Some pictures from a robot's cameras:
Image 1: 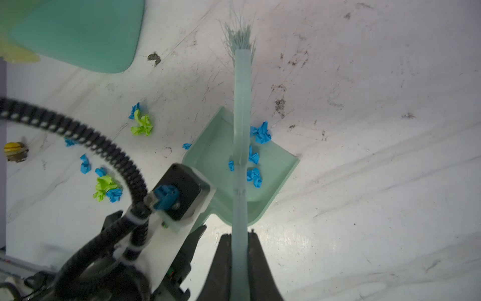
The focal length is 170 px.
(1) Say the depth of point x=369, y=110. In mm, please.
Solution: About 221 millimetres
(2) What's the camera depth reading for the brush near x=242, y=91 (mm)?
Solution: About 97 millimetres
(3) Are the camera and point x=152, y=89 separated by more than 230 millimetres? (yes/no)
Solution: Yes
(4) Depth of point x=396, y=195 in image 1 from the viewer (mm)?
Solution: About 211 millimetres
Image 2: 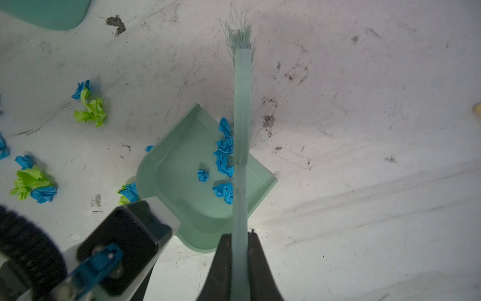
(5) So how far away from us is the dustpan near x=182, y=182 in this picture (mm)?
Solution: About 234 millimetres
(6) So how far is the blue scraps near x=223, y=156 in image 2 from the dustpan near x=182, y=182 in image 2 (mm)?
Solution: About 67 millimetres
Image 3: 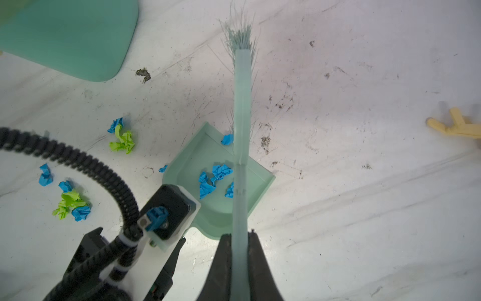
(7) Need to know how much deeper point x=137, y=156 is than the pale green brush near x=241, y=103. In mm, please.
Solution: About 212 millimetres
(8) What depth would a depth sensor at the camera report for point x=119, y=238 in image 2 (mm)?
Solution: About 86 millimetres
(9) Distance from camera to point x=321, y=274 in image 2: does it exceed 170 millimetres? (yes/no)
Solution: Yes
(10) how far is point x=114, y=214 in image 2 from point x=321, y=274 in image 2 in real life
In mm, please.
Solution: About 258 millimetres
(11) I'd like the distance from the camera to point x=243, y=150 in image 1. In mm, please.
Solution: About 99 millimetres
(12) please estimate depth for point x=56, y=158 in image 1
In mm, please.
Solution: About 409 millimetres
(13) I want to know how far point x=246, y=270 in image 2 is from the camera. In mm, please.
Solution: About 73 millimetres
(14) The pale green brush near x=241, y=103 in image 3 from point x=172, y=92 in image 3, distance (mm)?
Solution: About 251 millimetres
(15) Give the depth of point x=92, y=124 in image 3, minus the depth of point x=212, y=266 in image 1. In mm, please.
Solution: 255 millimetres
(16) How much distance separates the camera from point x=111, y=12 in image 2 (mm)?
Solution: About 243 millimetres
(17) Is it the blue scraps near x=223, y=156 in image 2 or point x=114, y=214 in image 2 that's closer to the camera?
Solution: Point x=114, y=214 in image 2
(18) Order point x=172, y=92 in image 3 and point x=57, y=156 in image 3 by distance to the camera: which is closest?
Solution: Point x=57, y=156 in image 3
